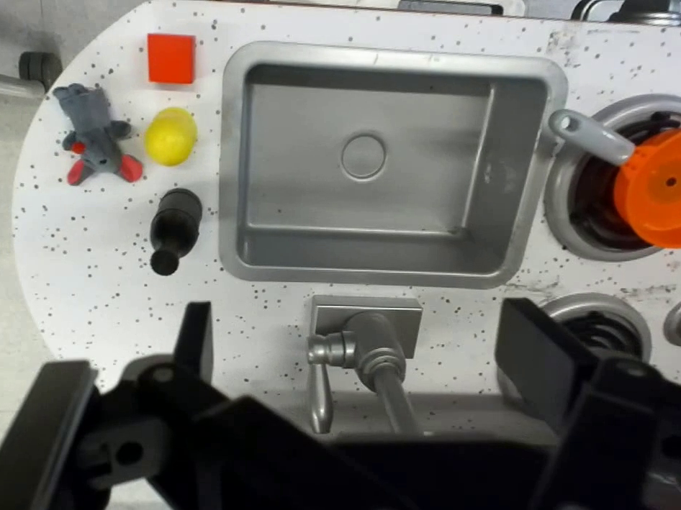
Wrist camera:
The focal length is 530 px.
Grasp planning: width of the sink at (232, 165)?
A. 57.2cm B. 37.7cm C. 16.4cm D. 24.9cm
D
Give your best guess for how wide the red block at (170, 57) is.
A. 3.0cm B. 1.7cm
A
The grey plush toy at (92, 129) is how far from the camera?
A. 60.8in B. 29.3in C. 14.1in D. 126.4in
C
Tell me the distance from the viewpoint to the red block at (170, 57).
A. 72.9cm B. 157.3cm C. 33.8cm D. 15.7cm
C
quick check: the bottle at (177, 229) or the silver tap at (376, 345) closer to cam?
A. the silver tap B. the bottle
B
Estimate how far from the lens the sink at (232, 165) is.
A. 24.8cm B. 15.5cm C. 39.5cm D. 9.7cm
C
